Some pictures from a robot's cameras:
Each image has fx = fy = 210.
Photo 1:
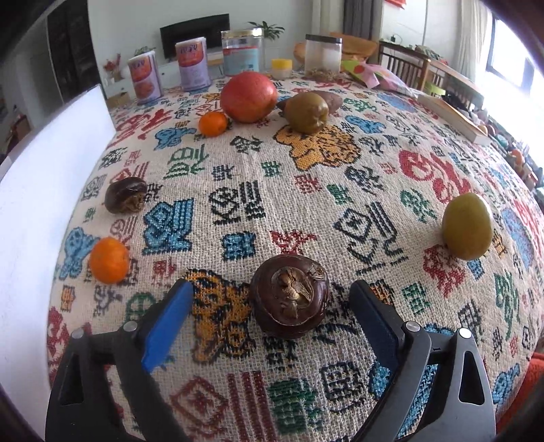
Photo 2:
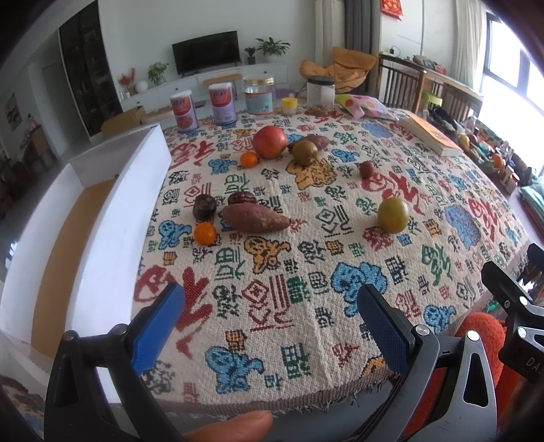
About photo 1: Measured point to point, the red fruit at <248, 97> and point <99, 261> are 0.210 m apart.
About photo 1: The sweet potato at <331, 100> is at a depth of 0.226 m.
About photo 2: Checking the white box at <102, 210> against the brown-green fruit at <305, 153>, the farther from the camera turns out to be the brown-green fruit.
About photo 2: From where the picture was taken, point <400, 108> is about 1.665 m away.
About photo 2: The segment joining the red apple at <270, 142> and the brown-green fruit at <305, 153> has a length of 0.070 m.
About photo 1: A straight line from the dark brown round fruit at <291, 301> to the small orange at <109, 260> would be 0.114 m long.
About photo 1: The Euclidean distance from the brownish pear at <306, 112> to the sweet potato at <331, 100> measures 0.066 m.
